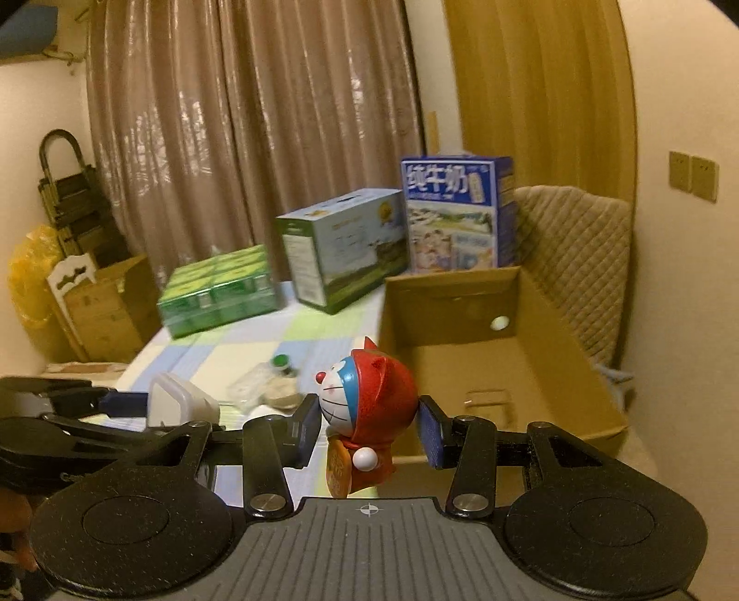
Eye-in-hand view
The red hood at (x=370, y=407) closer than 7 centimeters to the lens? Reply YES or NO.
NO

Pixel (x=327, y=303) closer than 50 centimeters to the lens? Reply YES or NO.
NO

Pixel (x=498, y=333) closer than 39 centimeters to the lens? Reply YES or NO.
NO

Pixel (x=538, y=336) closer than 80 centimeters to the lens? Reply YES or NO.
YES

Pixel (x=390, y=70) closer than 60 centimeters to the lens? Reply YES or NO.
NO

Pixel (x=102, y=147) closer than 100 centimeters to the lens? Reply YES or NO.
NO

